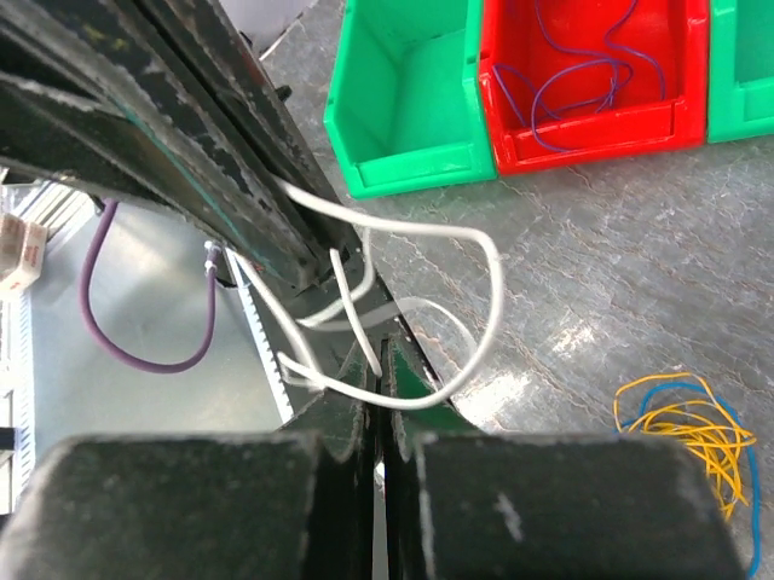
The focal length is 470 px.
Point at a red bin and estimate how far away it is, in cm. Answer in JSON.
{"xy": [657, 111], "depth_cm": 26.4}
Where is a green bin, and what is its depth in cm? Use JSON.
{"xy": [404, 114], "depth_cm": 41.6}
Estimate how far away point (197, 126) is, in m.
0.061
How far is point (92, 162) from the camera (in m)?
0.083
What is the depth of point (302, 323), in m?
0.400
